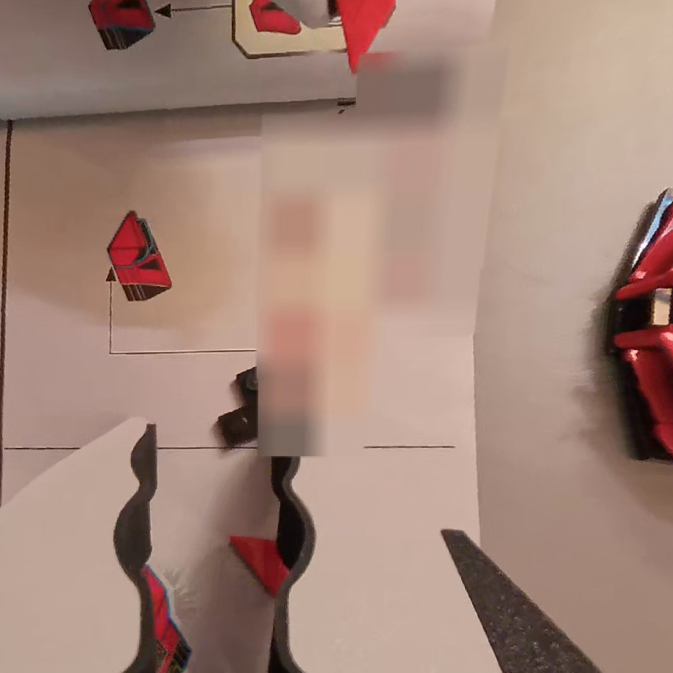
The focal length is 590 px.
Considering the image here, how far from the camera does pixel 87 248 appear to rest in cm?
15.8

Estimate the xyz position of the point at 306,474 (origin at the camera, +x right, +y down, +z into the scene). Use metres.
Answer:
(-0.006, 0.026, 0.105)

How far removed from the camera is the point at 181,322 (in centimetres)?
15.4

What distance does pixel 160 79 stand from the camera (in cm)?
15.5

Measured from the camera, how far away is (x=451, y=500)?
145mm

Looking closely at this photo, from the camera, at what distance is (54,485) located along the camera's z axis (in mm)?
92

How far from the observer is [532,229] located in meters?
0.167

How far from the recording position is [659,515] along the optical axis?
147mm

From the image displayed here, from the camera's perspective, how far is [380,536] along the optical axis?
91mm

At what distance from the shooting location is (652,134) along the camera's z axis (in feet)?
0.576
